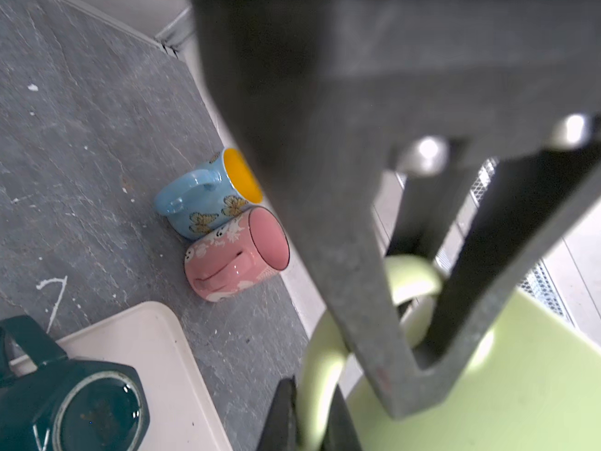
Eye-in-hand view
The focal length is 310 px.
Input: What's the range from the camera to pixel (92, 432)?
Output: 16.9 centimetres
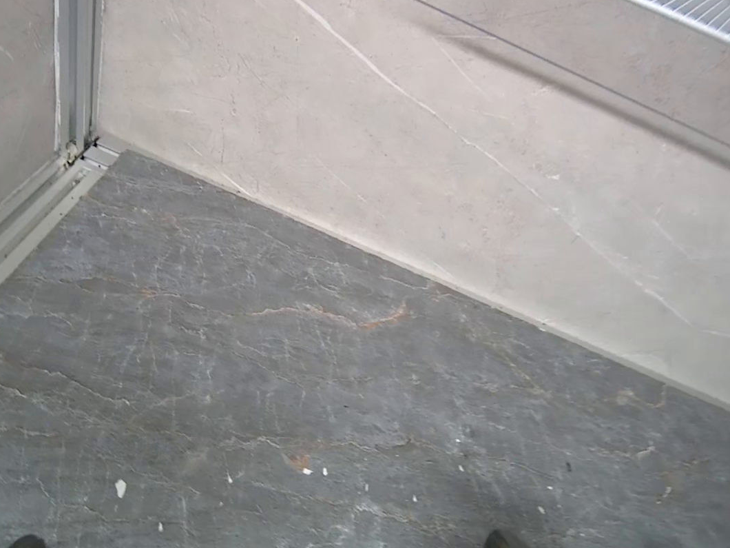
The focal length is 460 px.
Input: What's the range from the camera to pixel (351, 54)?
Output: 46.1 centimetres
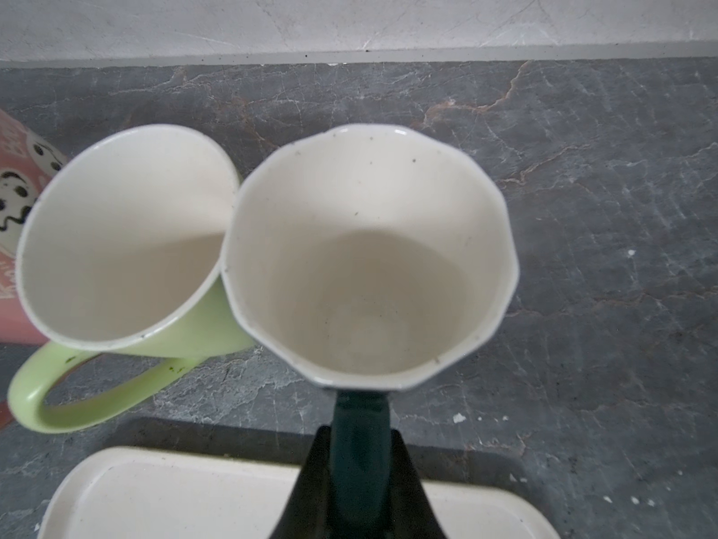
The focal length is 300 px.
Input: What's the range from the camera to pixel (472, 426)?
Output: 17.3 centimetres
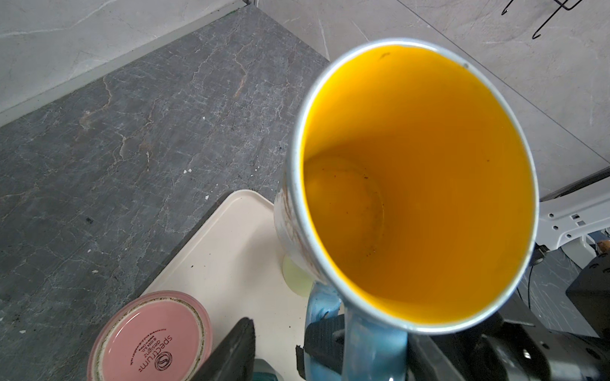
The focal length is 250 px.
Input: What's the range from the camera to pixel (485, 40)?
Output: 52.1 centimetres
